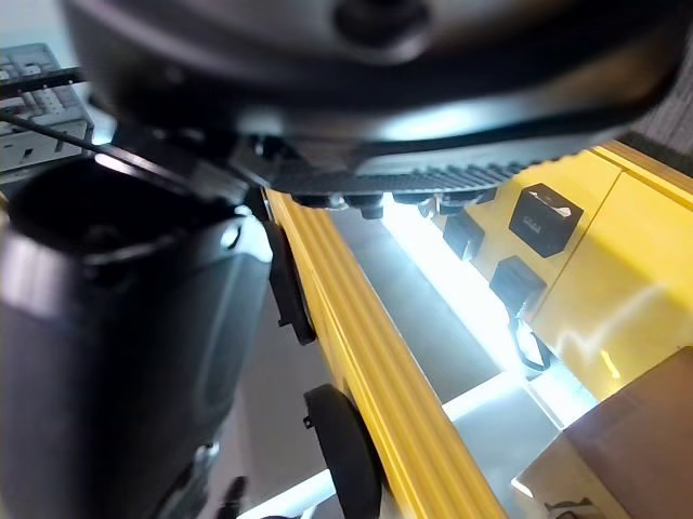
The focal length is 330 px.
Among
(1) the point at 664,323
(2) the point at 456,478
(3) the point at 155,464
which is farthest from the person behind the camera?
(1) the point at 664,323

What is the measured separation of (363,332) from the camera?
27.5 cm

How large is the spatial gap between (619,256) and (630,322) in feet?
0.432

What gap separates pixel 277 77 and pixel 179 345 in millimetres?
49

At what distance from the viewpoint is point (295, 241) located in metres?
0.361

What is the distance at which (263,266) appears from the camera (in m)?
0.077

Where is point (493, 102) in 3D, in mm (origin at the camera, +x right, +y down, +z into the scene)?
(22, -26, 51)

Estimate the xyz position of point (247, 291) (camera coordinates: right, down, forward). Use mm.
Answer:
(-23, 5, 72)

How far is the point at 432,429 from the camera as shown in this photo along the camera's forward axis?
229mm

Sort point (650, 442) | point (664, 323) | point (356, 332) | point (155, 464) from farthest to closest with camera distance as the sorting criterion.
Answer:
point (664, 323) > point (650, 442) > point (356, 332) > point (155, 464)

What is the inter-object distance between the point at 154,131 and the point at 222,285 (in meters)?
0.030

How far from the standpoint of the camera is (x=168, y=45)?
0.149 feet

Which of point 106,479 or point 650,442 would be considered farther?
point 650,442

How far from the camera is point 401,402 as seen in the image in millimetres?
240

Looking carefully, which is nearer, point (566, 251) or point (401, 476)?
point (401, 476)

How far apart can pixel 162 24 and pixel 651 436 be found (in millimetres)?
609

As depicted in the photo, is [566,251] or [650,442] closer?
[650,442]

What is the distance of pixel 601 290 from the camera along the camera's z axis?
2.136 ft

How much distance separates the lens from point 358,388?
0.260 metres

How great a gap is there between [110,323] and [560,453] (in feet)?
1.705

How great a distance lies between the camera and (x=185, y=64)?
4.7cm

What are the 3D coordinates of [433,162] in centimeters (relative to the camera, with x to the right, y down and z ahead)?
(1.5, -2.0, 6.3)

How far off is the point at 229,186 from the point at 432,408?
0.227 m
